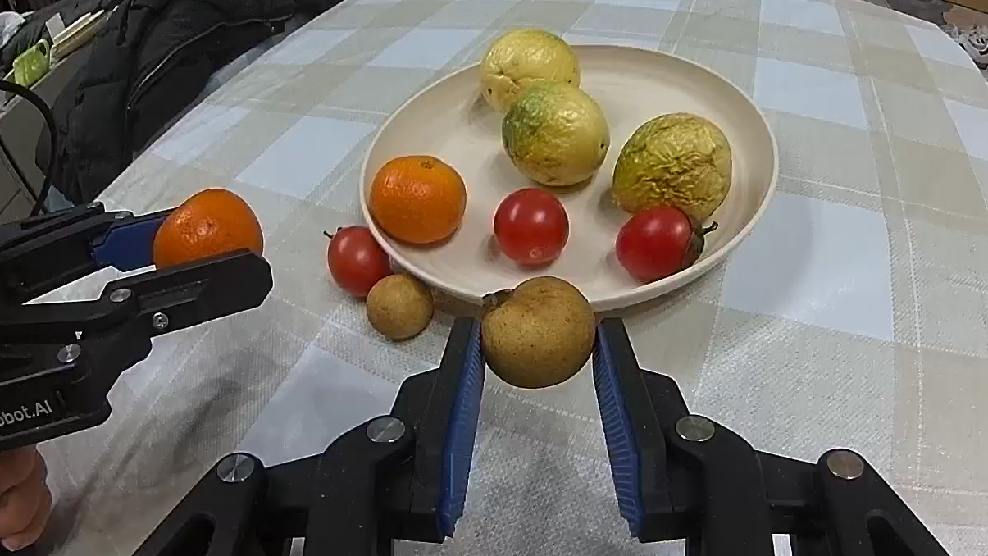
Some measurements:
What distance separates the small brown fruit @ (x=398, y=305) from the dark jacket @ (x=169, y=47)?
Answer:
715 millimeters.
How about the small brown fruit, does it exceed 40 millimeters across?
Answer:
No.
Quick one: the loose tomato or the dark jacket, which is farther out from the camera?
Answer:
The dark jacket.
Determine whether the tangerine is wider than 30 millimeters.
Answer:
Yes.
